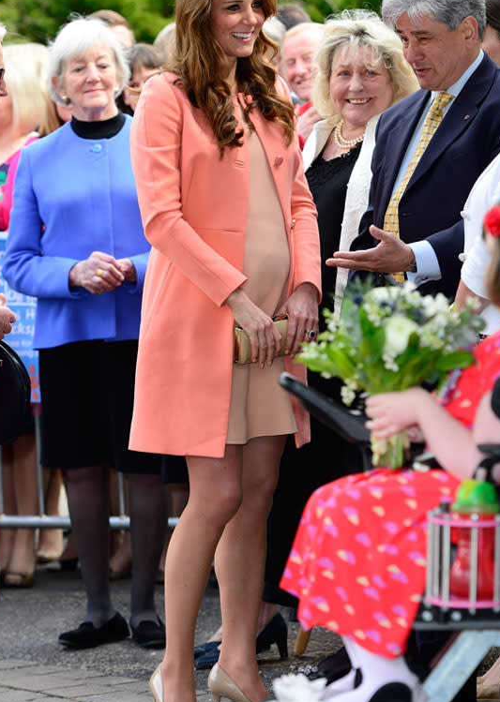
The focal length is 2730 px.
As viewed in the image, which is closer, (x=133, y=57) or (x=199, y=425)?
(x=199, y=425)

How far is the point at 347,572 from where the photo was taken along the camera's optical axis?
19.3ft

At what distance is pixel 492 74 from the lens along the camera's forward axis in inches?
367

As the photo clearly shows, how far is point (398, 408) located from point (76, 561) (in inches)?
347

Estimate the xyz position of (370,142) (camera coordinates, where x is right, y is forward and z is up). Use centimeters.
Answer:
(47, 1062, 81)

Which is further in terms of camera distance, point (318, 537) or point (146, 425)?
point (146, 425)

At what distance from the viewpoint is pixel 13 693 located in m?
10.0

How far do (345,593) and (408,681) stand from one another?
23 centimetres

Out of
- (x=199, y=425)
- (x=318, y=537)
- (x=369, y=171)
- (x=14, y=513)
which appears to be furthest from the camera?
(x=14, y=513)

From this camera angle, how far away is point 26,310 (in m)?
13.7

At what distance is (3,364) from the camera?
941 centimetres

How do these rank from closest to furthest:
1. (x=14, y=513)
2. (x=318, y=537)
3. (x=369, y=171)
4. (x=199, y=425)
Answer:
(x=318, y=537)
(x=199, y=425)
(x=369, y=171)
(x=14, y=513)

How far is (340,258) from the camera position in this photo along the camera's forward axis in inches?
354

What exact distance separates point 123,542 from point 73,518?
288 centimetres

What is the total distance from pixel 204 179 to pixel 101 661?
283cm

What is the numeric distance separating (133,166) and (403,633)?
11.5 feet

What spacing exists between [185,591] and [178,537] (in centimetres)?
18

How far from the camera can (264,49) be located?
9.39 m

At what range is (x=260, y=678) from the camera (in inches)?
367

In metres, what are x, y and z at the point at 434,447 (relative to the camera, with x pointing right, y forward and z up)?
(0.40, 5.97, -0.21)

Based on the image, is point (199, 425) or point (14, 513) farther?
point (14, 513)

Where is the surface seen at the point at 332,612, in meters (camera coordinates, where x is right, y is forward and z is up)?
(0.18, 5.93, -0.57)

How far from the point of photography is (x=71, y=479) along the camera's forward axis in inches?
463
